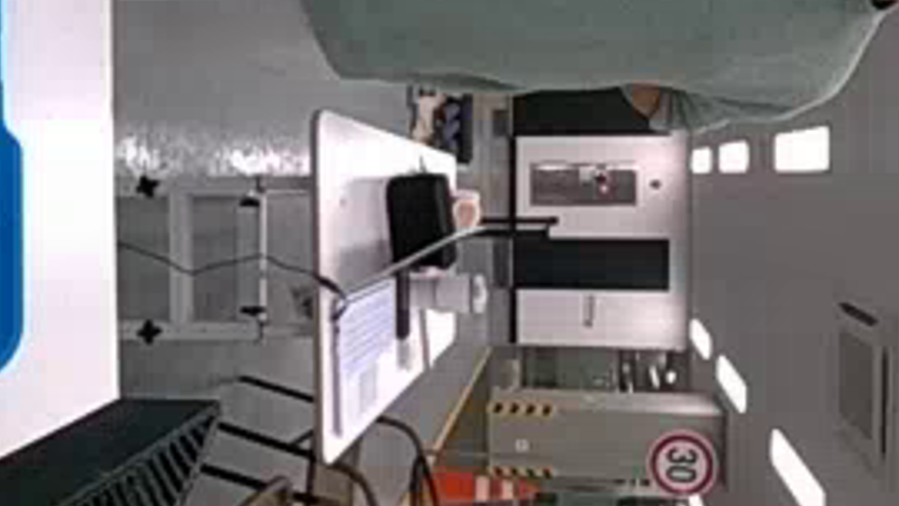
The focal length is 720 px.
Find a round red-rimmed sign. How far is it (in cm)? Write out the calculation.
Position in the image: (684, 454)
Edge pixels: (650, 462), (717, 462)
Size in pixels = 717 - 650 = 67 px
Physical size ≈ 44.4 cm
Depth = focal length * physical size / size in pixels = 720 * 44.4 / 67 = 477.1 cm
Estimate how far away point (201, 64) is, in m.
2.216
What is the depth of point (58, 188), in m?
0.506
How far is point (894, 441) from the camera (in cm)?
366.8
